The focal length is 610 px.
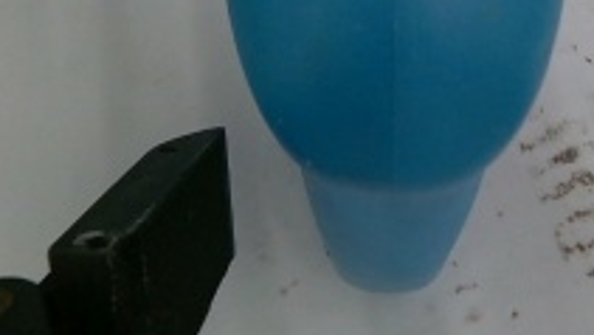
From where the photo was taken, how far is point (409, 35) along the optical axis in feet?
0.247

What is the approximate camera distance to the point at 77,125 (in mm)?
262

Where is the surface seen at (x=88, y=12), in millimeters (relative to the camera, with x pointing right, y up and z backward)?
(-90, 68, -279)

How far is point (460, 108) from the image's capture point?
8.0 cm

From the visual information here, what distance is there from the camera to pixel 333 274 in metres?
0.230

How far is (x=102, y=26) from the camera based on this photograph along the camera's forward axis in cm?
27.6

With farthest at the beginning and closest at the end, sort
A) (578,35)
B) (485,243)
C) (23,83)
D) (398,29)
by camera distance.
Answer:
(23,83) → (578,35) → (485,243) → (398,29)

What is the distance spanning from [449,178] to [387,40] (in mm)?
24

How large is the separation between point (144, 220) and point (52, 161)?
0.199 meters

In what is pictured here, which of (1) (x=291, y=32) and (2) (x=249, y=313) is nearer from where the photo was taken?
(1) (x=291, y=32)

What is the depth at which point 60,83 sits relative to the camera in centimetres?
27.0

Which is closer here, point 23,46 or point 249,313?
point 249,313

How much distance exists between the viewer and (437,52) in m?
0.076

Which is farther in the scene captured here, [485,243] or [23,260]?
[23,260]

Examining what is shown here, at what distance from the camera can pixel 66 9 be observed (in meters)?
0.281

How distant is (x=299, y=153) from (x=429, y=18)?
2.8cm

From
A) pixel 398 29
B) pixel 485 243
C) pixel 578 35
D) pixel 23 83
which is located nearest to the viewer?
pixel 398 29

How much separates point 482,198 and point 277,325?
3.53 inches

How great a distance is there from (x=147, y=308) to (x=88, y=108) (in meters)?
0.203

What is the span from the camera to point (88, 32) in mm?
276

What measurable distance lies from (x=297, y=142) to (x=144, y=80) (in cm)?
19.0

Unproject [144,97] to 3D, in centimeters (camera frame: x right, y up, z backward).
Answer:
(-6.1, 2.9, -26.3)

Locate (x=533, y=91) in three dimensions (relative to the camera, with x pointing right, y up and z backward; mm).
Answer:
(35, 11, -85)
